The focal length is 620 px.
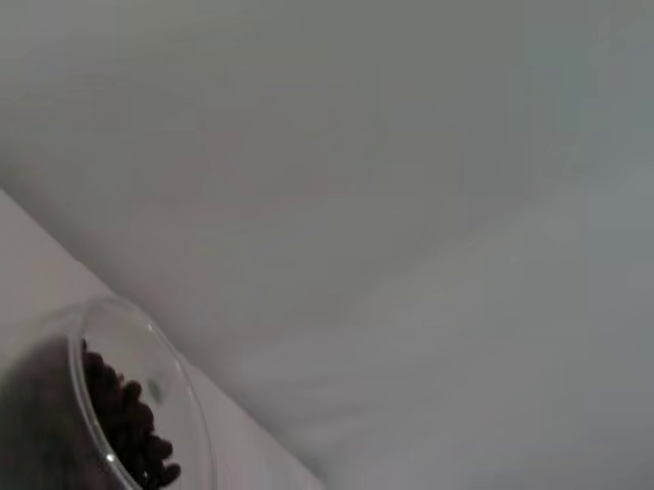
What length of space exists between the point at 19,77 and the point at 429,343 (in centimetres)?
41.3

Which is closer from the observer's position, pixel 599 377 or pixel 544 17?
pixel 544 17

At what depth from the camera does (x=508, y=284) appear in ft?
1.85

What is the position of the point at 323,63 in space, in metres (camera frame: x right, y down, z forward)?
(0.002, -0.110, 0.372)

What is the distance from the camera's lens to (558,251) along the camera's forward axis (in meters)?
0.55

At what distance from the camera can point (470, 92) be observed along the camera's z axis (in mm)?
415

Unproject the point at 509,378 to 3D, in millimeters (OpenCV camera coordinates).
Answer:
(204, 141, 676)

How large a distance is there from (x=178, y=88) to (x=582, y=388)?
1.979 feet

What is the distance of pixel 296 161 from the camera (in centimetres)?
41.4

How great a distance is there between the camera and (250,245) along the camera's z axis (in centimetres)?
45.3

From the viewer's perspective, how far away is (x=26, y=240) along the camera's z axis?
0.36 meters

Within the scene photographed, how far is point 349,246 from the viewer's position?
0.48 meters

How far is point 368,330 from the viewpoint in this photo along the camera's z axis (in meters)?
0.56

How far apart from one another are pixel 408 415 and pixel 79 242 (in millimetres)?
409

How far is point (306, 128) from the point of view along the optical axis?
39.9cm

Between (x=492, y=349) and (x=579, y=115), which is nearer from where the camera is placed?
(x=579, y=115)

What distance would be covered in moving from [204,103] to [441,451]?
0.55 meters

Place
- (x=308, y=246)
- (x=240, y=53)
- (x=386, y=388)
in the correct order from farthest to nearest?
(x=386, y=388), (x=308, y=246), (x=240, y=53)

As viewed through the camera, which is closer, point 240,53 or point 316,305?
point 240,53

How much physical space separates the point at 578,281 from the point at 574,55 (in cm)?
24.3

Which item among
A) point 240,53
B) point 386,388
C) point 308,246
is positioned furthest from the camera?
point 386,388

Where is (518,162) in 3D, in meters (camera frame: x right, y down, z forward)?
(0.149, -0.064, 0.469)

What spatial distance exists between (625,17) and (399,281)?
0.819 feet
